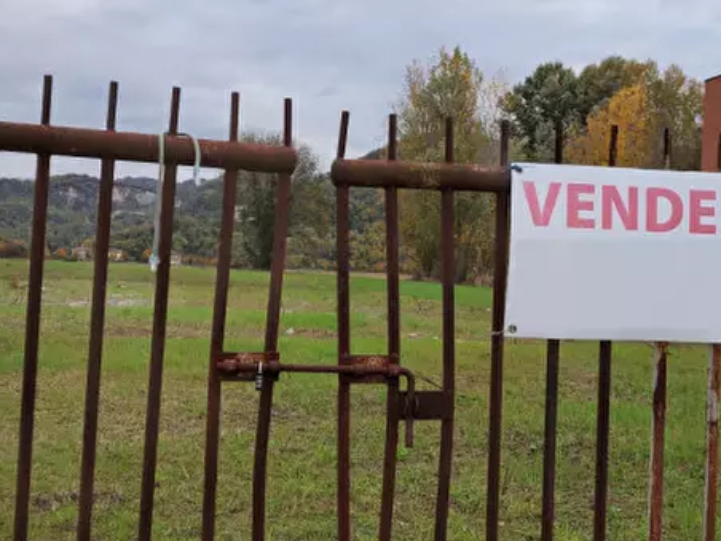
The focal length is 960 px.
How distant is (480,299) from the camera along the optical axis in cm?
1689

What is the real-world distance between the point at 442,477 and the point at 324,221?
13.5 m

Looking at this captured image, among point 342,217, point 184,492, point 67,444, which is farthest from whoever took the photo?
point 67,444

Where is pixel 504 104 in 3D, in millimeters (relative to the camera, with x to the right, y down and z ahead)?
(6548, -7516, 43439)

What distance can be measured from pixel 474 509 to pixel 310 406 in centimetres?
309

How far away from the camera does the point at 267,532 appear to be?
547 cm

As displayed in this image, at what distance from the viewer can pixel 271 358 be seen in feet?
10.4

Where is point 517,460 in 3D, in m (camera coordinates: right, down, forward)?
(1.20, 1.45, 7.29)

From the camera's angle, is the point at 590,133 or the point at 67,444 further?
the point at 590,133

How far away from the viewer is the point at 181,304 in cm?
1554

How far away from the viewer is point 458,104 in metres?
38.6

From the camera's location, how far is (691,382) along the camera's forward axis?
11054mm

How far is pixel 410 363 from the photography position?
11.5 metres

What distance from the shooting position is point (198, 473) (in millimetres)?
6618

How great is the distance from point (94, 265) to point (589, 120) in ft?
157

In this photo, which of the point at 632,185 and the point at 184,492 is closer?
the point at 632,185

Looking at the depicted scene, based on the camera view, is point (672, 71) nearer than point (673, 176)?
No

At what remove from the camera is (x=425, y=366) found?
11335mm

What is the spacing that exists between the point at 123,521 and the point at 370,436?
2596 millimetres

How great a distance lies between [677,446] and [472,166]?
5.13 m

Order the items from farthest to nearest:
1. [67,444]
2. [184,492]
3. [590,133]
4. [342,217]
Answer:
[590,133] → [67,444] → [184,492] → [342,217]

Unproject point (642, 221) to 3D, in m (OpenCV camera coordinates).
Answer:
(1.01, -0.18, 3.44)

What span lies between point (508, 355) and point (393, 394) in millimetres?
9544
